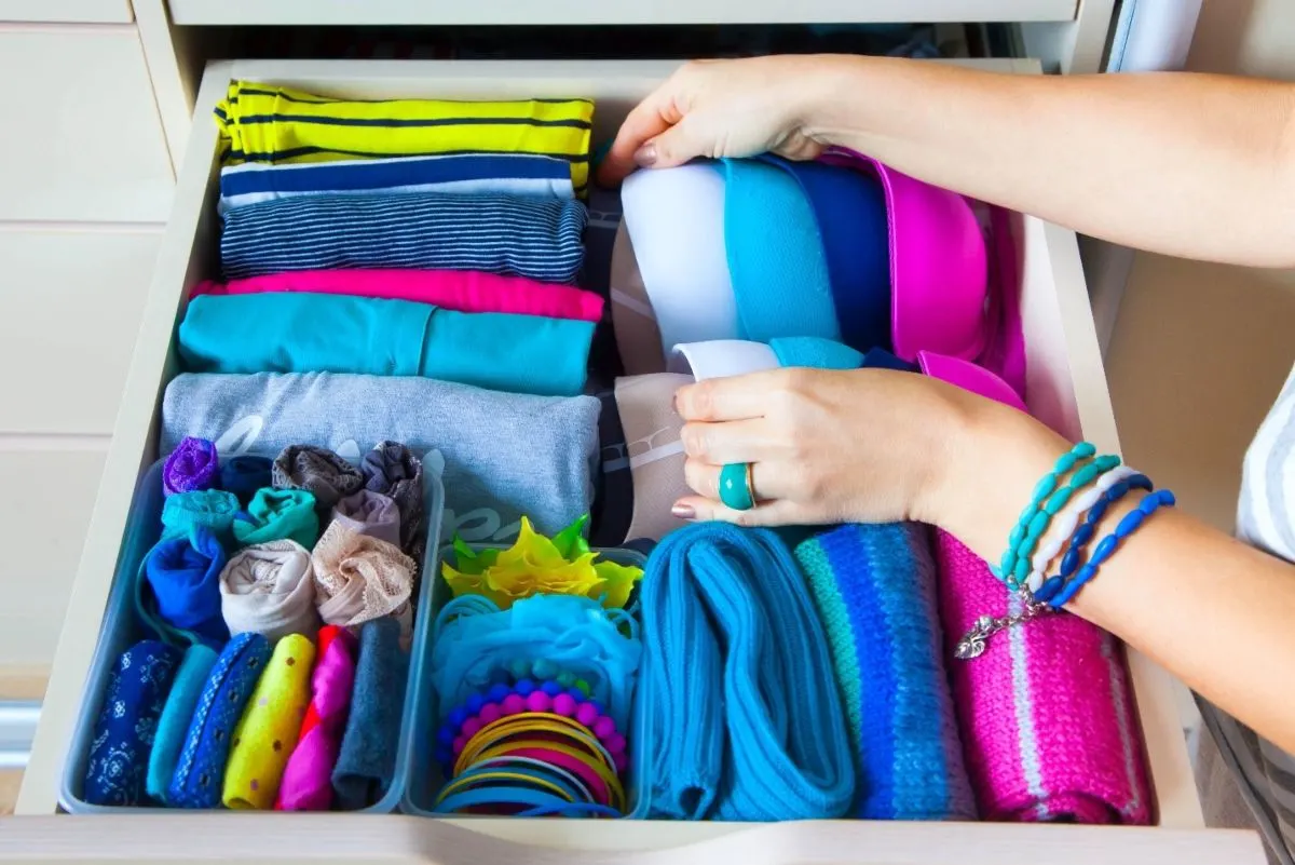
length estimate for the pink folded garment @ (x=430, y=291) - 21.7 cm
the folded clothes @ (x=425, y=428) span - 22.0 cm
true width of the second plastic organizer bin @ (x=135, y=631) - 16.2 cm
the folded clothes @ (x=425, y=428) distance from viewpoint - 99.5 cm
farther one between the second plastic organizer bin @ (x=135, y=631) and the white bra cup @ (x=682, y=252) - The white bra cup
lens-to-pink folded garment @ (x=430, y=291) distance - 105.5 cm
